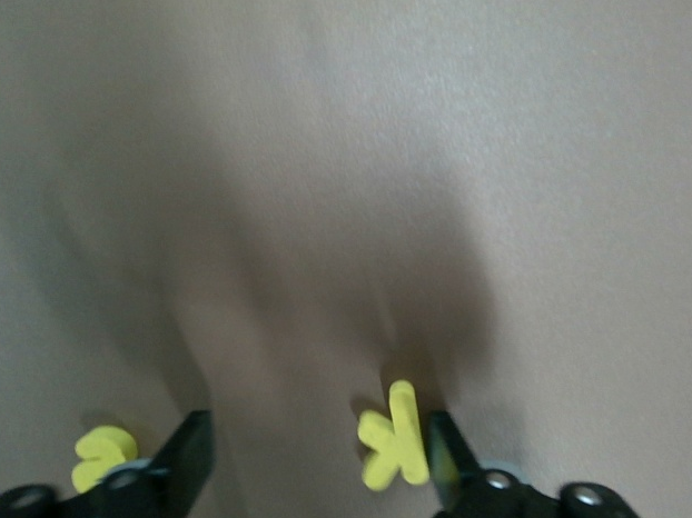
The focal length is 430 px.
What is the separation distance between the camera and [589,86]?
0.12 meters

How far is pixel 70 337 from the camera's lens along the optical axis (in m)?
0.15

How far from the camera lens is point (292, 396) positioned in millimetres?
148

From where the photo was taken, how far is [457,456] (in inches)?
4.75

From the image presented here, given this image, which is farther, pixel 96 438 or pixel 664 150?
pixel 96 438

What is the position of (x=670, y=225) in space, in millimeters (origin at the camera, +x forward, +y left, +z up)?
(128, -97, 10)

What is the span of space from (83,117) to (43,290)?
63mm

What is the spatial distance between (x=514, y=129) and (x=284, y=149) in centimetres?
7.0

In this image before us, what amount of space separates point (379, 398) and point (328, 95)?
3.93 inches

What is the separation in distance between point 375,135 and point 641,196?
8.2cm

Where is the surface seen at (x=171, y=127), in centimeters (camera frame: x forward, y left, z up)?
(13.9, 5.6, 4.3)

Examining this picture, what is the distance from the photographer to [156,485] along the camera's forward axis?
0.12 meters

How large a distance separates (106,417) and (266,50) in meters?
0.14

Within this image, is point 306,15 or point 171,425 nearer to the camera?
point 306,15

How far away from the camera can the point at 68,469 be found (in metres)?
0.16

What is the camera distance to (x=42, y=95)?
0.14 m

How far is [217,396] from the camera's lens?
0.15 m

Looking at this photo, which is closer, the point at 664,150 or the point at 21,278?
the point at 664,150

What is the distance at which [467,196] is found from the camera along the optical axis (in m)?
0.13

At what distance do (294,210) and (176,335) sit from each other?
0.06m

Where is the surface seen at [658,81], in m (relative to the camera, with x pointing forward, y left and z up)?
(0.122, -0.089, 0.051)
